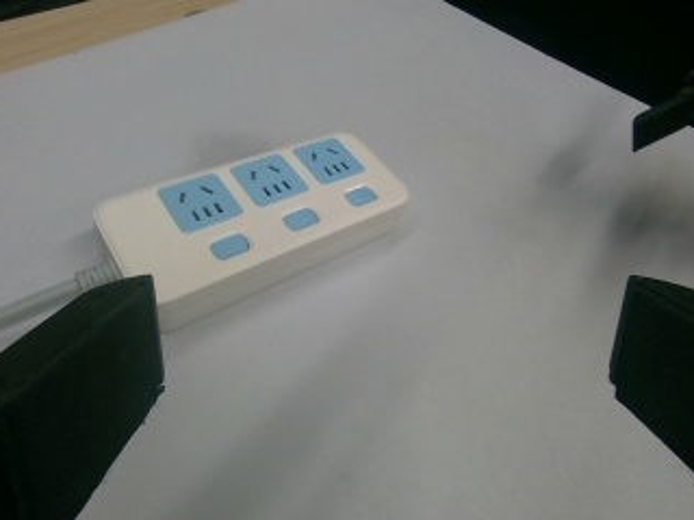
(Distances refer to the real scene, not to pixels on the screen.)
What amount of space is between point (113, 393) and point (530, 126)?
0.425 m

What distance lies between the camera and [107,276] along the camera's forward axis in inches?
8.64

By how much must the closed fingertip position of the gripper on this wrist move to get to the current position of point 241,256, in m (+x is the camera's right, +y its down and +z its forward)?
(-0.060, -0.009, 0.118)

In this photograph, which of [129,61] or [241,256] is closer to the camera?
[241,256]

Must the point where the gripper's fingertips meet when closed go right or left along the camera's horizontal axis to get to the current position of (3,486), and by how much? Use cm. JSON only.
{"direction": "left", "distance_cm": 4.9}

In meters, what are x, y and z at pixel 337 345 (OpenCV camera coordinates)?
(-0.005, 0.045, 0.245)

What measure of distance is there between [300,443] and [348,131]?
236mm

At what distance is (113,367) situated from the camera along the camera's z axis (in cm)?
7.2

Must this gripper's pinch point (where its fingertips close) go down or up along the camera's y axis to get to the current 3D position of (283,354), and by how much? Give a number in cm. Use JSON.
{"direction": "down", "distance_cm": 4.0}

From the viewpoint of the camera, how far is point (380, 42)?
1.491ft

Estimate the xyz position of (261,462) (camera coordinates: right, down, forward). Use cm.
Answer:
(-3.7, 8.7, 20.2)

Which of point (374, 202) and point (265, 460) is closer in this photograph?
point (265, 460)

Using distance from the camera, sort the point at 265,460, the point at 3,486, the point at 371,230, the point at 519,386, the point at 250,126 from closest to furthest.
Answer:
the point at 3,486 < the point at 265,460 < the point at 519,386 < the point at 371,230 < the point at 250,126

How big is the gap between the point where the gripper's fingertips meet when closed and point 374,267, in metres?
0.169

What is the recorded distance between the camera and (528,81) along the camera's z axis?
0.473 meters

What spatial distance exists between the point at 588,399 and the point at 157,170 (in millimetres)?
287

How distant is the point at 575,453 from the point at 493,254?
128 mm

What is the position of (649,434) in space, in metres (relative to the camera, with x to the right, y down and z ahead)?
(0.163, 0.094, 0.252)

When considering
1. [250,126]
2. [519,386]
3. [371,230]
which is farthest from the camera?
[250,126]

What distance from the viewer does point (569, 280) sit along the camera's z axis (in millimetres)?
312

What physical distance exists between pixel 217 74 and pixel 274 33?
8.8 centimetres

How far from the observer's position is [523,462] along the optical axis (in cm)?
22.8

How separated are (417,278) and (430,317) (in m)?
0.028

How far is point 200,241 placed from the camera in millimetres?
231

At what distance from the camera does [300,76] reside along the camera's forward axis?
1.282 feet

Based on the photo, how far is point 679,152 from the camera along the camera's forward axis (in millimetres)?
451

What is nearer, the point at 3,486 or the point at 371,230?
the point at 3,486
